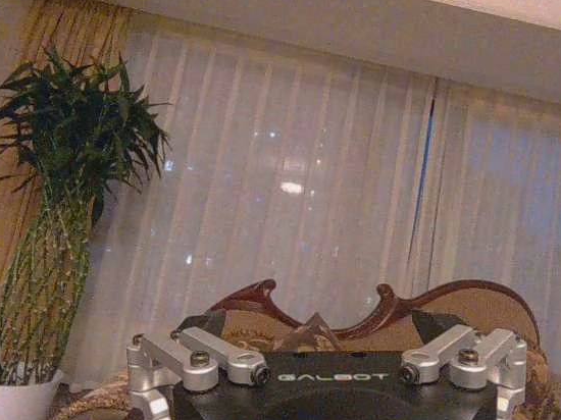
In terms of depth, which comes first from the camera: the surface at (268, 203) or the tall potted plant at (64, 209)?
The tall potted plant at (64, 209).
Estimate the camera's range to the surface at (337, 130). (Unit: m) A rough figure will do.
2.7 meters.
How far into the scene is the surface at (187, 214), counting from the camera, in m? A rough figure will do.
2.6 meters.
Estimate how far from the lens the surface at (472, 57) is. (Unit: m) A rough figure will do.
2.2 meters.
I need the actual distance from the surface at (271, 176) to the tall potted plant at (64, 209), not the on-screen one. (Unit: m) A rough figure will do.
1.2 meters.
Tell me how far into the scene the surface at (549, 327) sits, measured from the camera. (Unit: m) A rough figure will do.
2.5 meters.
